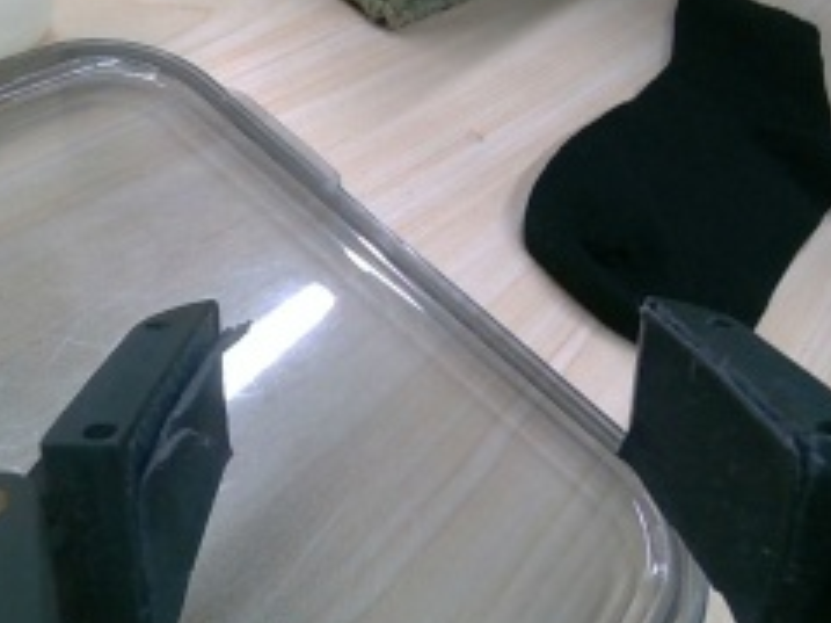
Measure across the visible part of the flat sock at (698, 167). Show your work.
True size ≈ 7.8 cm
Opposite edges: (620, 108), (800, 245)
Size in the image = sqrt((800 - 620)^2 + (245 - 108)^2) = 226 px
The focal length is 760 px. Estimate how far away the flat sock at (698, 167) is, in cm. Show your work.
Depth = focal length * true size / size in the image = 760 * 7.8 / 226 = 26.2 cm
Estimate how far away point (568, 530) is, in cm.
16.5
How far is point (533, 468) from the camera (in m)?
0.172
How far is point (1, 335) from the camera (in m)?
0.151
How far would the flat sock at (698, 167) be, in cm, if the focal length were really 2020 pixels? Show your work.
Depth = focal length * true size / size in the image = 2020 * 7.8 / 226 = 69.7 cm
